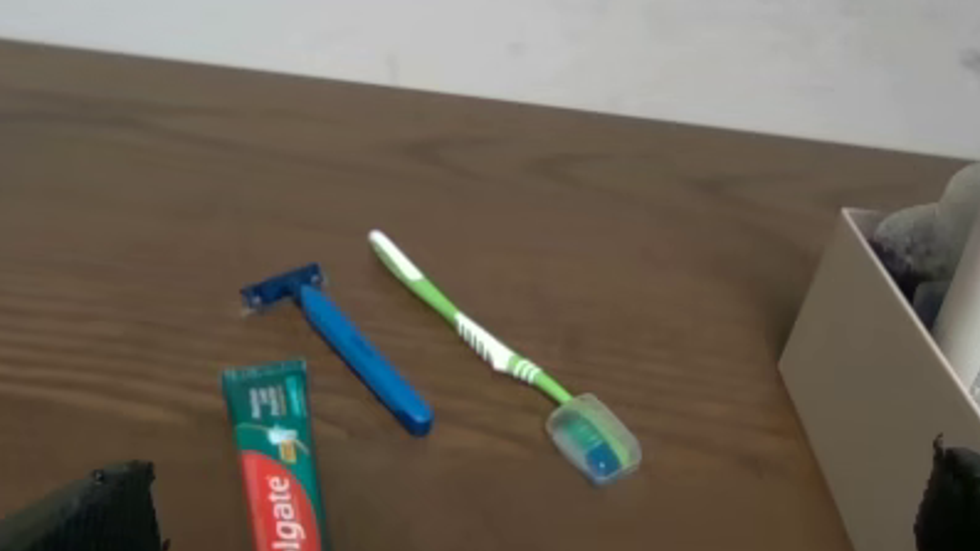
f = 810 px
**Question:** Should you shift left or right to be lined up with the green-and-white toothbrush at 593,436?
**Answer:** Right, judging by the image.

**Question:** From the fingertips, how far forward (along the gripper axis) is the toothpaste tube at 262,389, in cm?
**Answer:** Around 18.4 centimeters to go.

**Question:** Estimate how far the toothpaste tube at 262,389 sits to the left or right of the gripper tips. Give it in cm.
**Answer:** Should be 10.4 centimeters to the left.

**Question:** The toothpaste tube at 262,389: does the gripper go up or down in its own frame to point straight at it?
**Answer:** For pointing at the toothpaste tube at 262,389, the required vertical shift in the tool frame is down.

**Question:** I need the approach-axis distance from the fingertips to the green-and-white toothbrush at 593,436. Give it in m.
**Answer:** Something like 0.176 meters.

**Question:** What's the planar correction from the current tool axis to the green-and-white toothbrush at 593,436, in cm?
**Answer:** It's 2.7 centimeters to the right and 14.7 centimeters down.

